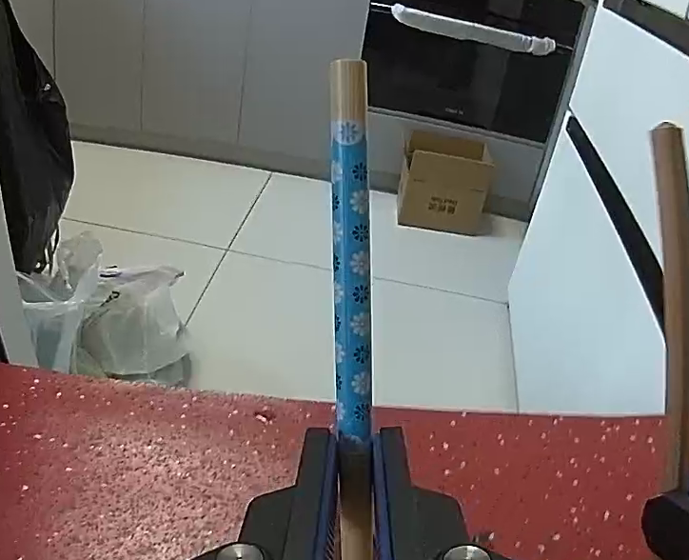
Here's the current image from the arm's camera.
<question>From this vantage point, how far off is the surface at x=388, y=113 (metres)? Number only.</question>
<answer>1.69</answer>
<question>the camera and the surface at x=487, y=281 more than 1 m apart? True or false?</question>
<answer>true</answer>
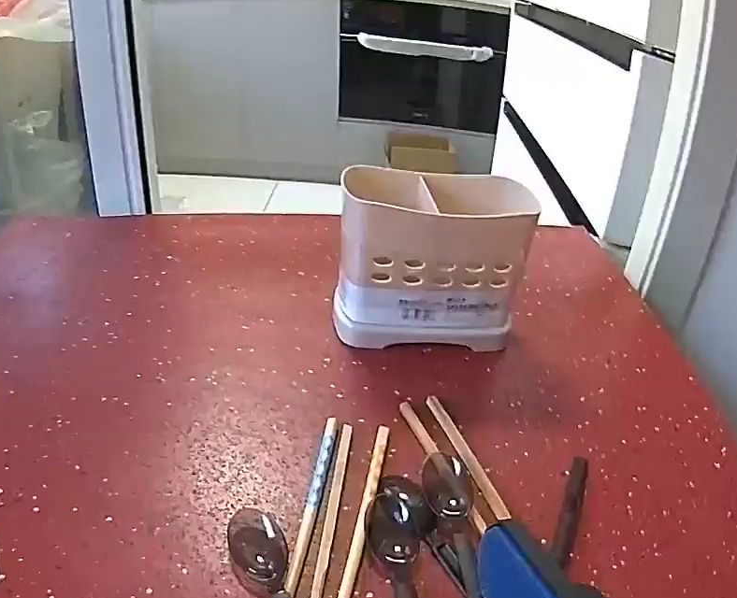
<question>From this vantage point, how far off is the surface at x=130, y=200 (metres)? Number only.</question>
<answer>0.69</answer>
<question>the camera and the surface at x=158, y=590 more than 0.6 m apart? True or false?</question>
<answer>false</answer>
